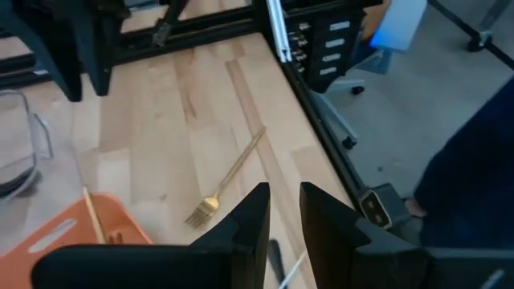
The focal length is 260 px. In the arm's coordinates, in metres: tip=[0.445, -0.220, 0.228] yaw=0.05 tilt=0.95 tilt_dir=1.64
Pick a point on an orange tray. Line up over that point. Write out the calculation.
Orange tray: pixel (18, 261)
Going straight down, the gripper lands at: (273, 276)
Error right in the picture ≈ -0.253 m
Error up in the picture ≈ 0.005 m
Picture right, in the arm's axes = (cos(yaw), sin(yaw)) = (cos(0.05), sin(0.05)) = (0.999, 0.050)
Picture up, in the arm's axes = (-sin(yaw), cos(yaw)) = (-0.050, 0.999)
Move = error right * picture right + error up * picture up = -0.253 * (0.999, 0.050) + 0.005 * (-0.050, 0.999) = (-0.253, -0.008) m
New position = tip + move = (0.445, -0.220) + (-0.253, -0.008) = (0.192, -0.228) m
Distance to move = sqrt((-0.253)^2 + (-0.008)^2) = 0.253 m
Lined up already (within 0.02 m)? 0.253 >= 0.02, so no
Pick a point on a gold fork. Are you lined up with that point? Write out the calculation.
Gold fork: pixel (204, 212)
Going straight down, the gripper lands at: (273, 276)
Error right in the picture ≈ -0.088 m
Error up in the picture ≈ 0.077 m
Picture right, in the arm's axes = (cos(yaw), sin(yaw)) = (cos(0.05), sin(0.05)) = (0.999, 0.050)
Picture up, in the arm's axes = (-sin(yaw), cos(yaw)) = (-0.050, 0.999)
Move = error right * picture right + error up * picture up = -0.088 * (0.999, 0.050) + 0.077 * (-0.050, 0.999) = (-0.092, 0.073) m
New position = tip + move = (0.445, -0.220) + (-0.092, 0.073) = (0.353, -0.147) m
Distance to move = sqrt((-0.092)^2 + 0.073^2) = 0.117 m
Lined up (within 0.02 m)? 0.117 >= 0.02, so no
